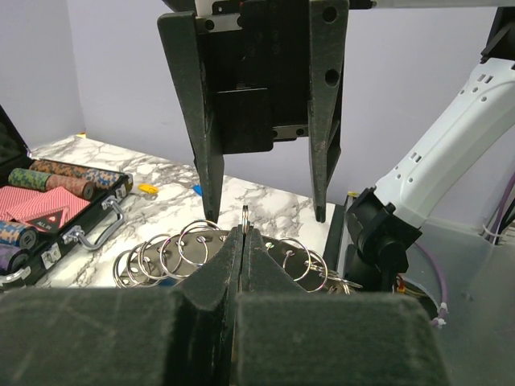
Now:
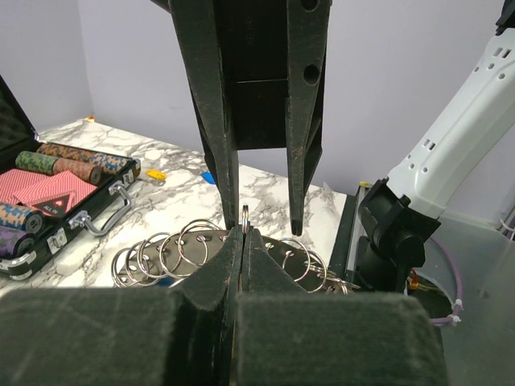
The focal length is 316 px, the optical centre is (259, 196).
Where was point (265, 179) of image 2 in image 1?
[255, 191]
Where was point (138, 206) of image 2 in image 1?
[131, 220]
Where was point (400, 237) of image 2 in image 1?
[382, 243]
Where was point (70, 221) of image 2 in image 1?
[64, 236]
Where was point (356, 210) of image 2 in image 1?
[344, 218]
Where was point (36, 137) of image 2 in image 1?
[29, 154]
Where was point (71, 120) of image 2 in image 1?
[63, 136]
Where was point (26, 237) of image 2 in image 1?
[20, 253]
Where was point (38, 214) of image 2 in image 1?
[31, 230]
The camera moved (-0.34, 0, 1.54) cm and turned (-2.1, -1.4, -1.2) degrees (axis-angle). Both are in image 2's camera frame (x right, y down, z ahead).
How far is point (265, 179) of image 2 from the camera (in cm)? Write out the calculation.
Same point in image 1: (255, 191)
Lens distortion: small
Without the rotation = (255, 191) rotated by (2.1, 1.4, 1.2) degrees = (263, 179)
Parallax in x = 263 - 265 = -2 px, too small to triangulate
Depth by eye ≈ 68.3 cm
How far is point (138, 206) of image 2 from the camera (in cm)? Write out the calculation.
Same point in image 1: (131, 220)
Lens distortion: small
Without the rotation = (131, 220) rotated by (2.1, 1.4, 1.2) degrees = (140, 206)
Parallax in x = 140 - 138 = 2 px, too small to triangulate
Depth by eye ≈ 53.8 cm
